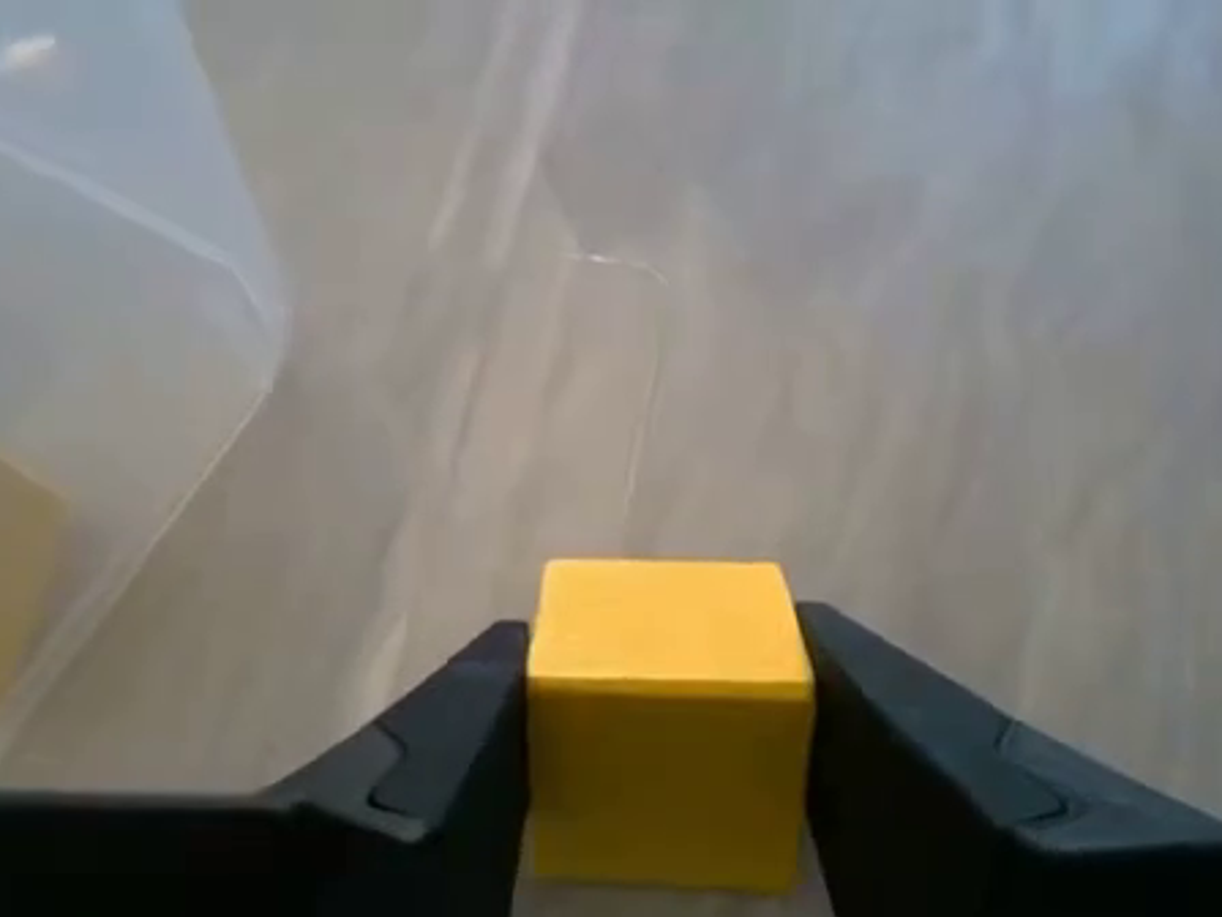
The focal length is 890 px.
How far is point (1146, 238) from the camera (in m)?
0.13
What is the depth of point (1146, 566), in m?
0.11
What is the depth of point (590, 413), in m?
0.13
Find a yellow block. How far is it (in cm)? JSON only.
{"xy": [669, 716], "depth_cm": 8.6}
